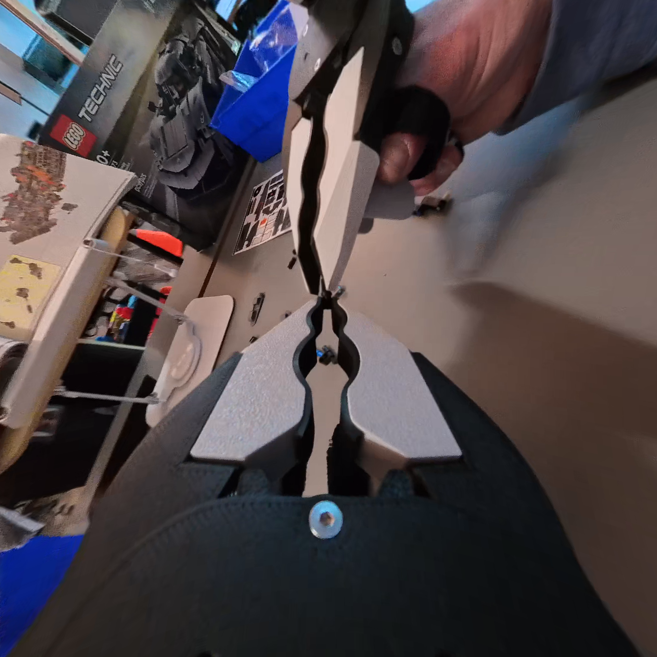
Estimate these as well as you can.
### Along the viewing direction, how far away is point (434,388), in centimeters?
8.1 cm

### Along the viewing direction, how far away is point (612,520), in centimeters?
13.1 cm

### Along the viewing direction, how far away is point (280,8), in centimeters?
45.8 cm

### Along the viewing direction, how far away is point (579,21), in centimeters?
13.8 cm

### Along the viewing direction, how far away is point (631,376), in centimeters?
14.3 cm

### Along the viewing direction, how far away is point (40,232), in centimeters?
32.0 cm

